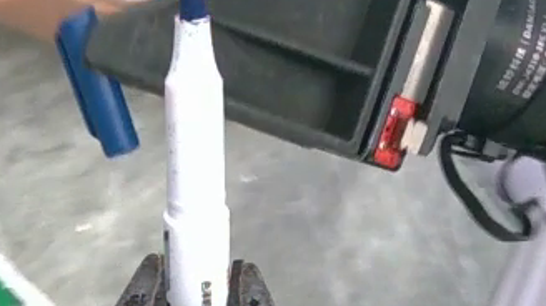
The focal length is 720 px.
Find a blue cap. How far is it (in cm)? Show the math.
Location: (102, 103)
Opposite edges: (71, 15), (119, 155)
Size in pixels = √((119 - 71)² + (155 - 15)²) = 148 px
Real size ≈ 4.0 cm
Distance from the camera = focal length · real size / size in pixels = 720 · 4.0 / 148 = 19.5 cm
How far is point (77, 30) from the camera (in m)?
0.195
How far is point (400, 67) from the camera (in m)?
0.200
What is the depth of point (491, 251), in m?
0.637
